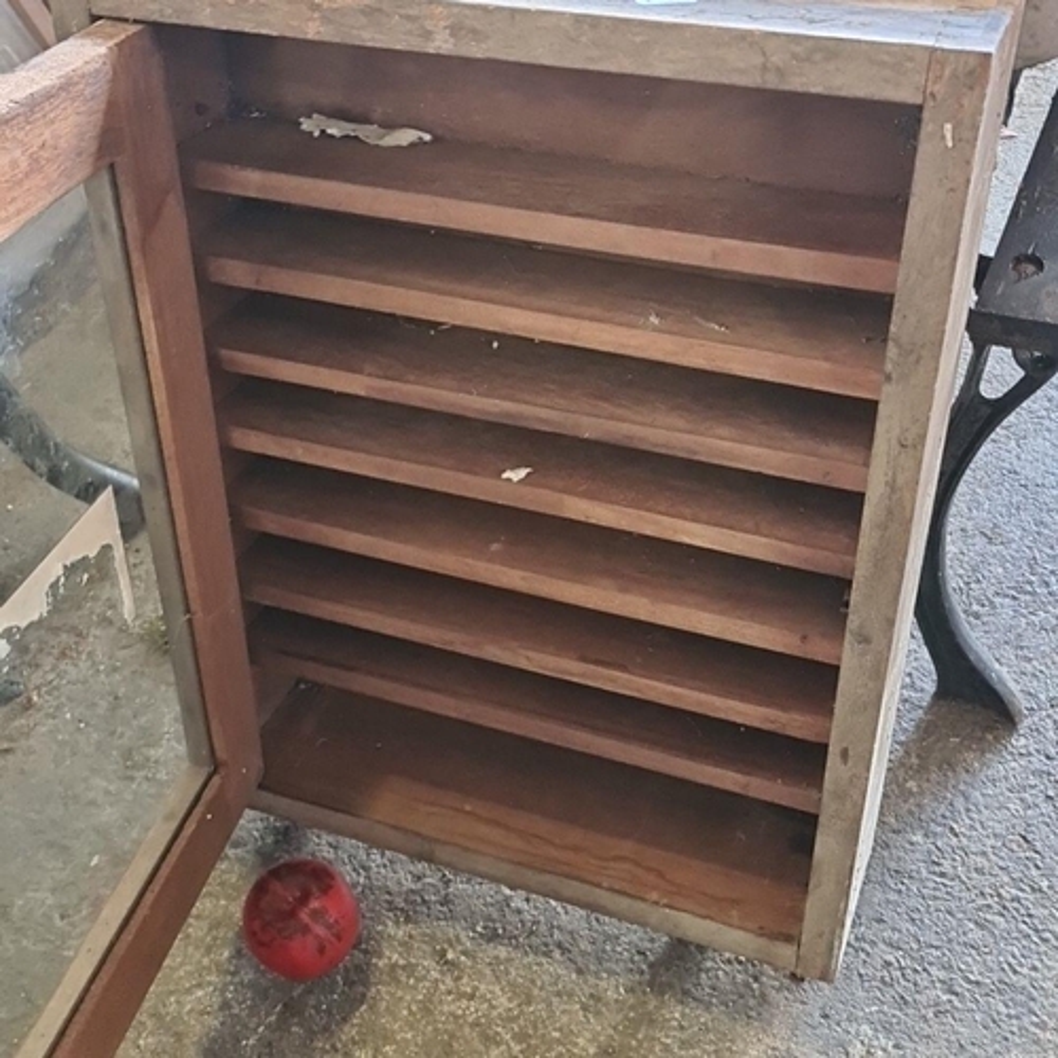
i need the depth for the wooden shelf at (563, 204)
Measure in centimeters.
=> Looks like 138.7 cm.
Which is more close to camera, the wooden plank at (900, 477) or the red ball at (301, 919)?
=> The wooden plank is nearer the lens.
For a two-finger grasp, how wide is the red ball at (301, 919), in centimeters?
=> I'd say 8.9 cm.
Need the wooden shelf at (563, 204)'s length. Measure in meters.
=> About 0.450 m.
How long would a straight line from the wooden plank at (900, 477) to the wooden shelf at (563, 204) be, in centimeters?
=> Around 26.7 cm, point to point.
